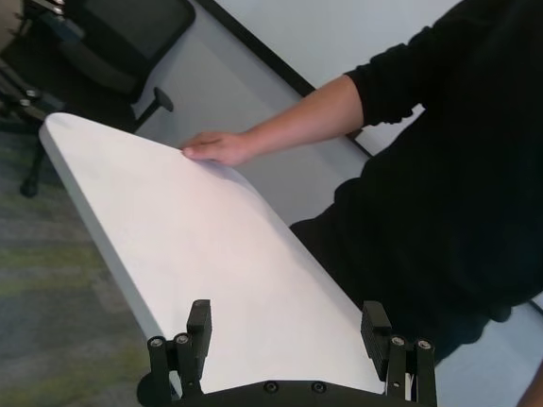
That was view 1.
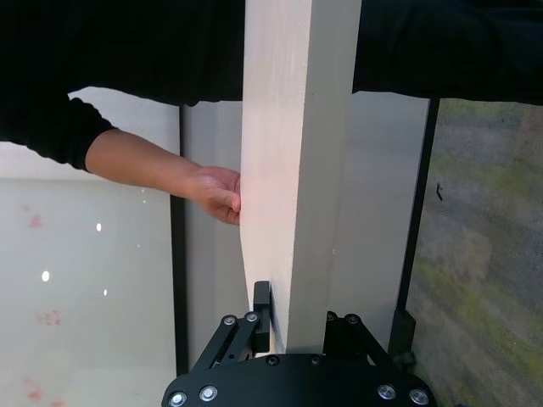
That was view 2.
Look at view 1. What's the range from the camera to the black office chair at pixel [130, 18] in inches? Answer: The camera is 67.0 inches from the black office chair at pixel [130, 18].
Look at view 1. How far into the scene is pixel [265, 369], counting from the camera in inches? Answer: Around 12.4 inches.
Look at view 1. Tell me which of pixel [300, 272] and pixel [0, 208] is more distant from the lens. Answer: Pixel [0, 208], I'd say.
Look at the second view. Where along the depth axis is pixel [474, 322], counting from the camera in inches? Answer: Its depth is about 43.7 inches.
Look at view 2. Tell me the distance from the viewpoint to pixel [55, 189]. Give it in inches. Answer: Around 48.9 inches.
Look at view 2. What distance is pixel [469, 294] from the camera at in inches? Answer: 44.7 inches, roughly.
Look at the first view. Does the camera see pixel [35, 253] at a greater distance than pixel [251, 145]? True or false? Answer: True.
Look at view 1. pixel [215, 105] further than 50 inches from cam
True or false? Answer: True.
